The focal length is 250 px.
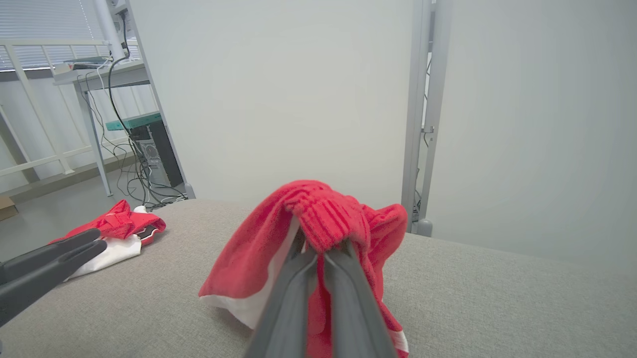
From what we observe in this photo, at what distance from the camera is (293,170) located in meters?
0.79

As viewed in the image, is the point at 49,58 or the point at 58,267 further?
the point at 49,58

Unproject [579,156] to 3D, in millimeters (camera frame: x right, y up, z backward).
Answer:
(515, 82, -459)

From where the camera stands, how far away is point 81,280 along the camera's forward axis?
14.59 inches

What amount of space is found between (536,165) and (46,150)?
9.000ft

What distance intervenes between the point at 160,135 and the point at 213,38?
1.05m

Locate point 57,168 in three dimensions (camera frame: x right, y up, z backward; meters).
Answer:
(-1.975, 0.224, -1.780)

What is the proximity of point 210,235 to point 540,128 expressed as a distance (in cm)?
67.7

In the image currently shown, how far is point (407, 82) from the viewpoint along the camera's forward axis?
1.815 feet

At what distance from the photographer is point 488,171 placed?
0.55 metres

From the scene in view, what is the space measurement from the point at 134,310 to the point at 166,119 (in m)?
0.89

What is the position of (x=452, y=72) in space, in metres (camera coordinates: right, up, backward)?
(0.284, 0.266, -0.509)

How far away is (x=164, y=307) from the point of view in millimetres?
306

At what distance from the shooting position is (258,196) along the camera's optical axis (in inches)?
35.75

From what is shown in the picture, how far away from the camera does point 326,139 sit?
69.7cm

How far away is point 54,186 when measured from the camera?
1.78m

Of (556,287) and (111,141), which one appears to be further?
(111,141)

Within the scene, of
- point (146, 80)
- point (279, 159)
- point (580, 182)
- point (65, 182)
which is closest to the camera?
point (580, 182)

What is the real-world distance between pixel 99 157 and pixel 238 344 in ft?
6.25

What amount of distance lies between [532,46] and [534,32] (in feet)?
0.08

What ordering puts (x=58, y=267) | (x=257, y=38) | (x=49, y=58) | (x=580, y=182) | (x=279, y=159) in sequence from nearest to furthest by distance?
(x=58, y=267)
(x=580, y=182)
(x=257, y=38)
(x=279, y=159)
(x=49, y=58)

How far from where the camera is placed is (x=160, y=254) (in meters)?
0.41
